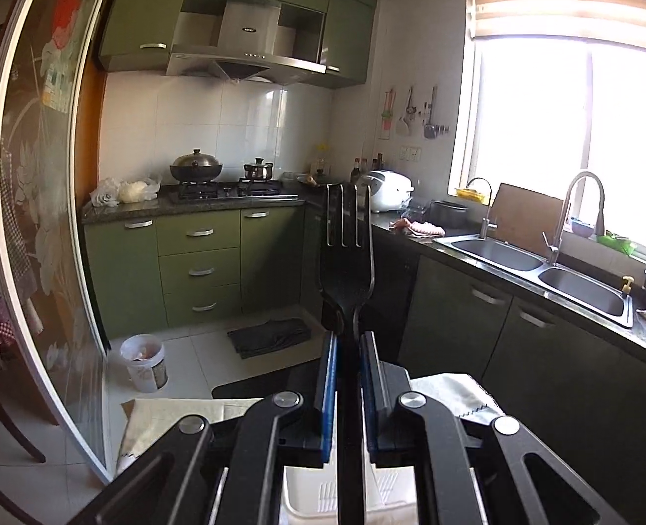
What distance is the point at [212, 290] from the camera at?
About 1.67 m from the camera.
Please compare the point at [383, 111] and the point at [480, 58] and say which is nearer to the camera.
It's the point at [480, 58].
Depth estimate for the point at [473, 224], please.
Approximately 1.42 m.
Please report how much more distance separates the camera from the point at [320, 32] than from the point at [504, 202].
By about 0.32 m.
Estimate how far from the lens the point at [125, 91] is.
Looks like 1.41 m.
